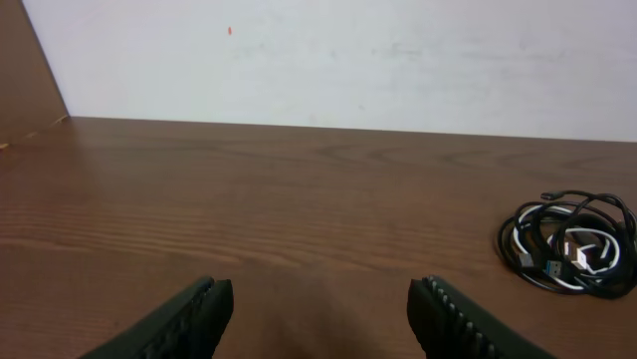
Input: If you measured from the camera, would the surface at x=434, y=73 or the surface at x=13, y=185 be closer? Reply in plain English.
Output: It looks like the surface at x=13, y=185 is nearer.
Input: The surface at x=406, y=39 and the surface at x=434, y=73: distance? Reply in plain English.
Output: 75 millimeters
Input: does the surface at x=485, y=75 sit closer to the lens than the surface at x=437, y=334 does
(Y/N)
Output: N
Input: Less than 1300 millimeters between the lens and the surface at x=22, y=62? (Y/N)
Output: Y
Input: Depth estimate for the surface at x=322, y=40, please. Reply in plain English.
Output: Estimated at 529 millimeters.
Input: Depth reading at the surface at x=406, y=39? Reply in plain English.
Output: 517 millimeters from the camera.
Input: Estimate the true distance between the surface at x=437, y=334 and the surface at x=322, y=40. Reply in plain English.
Output: Best guess: 521 millimeters.
